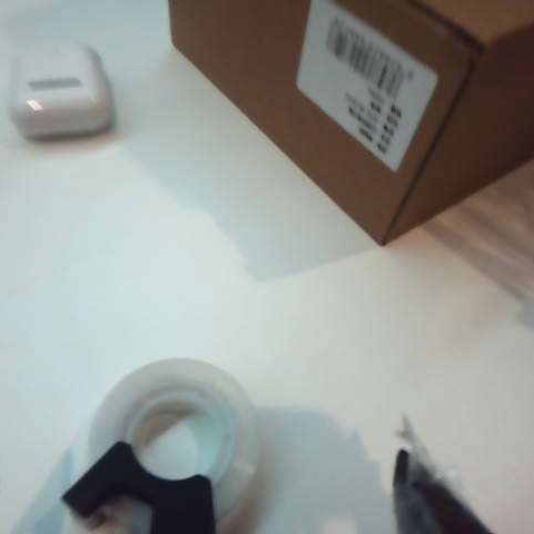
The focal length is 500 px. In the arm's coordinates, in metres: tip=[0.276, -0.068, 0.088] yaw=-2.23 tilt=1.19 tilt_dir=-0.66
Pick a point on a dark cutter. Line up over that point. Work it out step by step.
Dark cutter: pixel (147, 495)
Going straight down, the gripper lands at: (200, 519)
Offset right in the picture ≈ -0.013 m
Offset up in the picture ≈ 0.005 m
Picture right, in the arm's axes = (cos(yaw), sin(yaw)) = (cos(-2.23), sin(-2.23)) = (-0.612, -0.790)
Picture up, in the arm's axes = (-sin(yaw), cos(yaw)) = (0.790, -0.612)
Move = offset right · picture right + offset up · picture up = -0.013 · (-0.612, -0.790) + 0.005 · (0.790, -0.612) = (0.012, 0.007) m
Goal = tip + move = (0.276, -0.068) + (0.012, 0.007) = (0.288, -0.061) m
Distance to move = √(0.012² + 0.007²) = 0.014 m
Lined up to begin with (within 0.02 m)? 0.014 < 0.02, so yes
